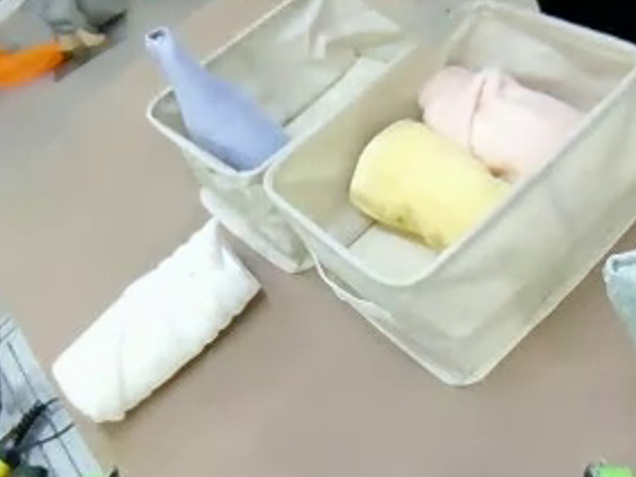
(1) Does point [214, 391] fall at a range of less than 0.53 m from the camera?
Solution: nope
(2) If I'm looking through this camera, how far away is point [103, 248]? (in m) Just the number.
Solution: 0.977
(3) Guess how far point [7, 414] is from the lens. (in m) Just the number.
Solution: 1.074
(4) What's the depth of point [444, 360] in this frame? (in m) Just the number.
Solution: 0.635
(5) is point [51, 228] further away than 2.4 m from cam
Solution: nope
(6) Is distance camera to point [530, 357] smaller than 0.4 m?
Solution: nope
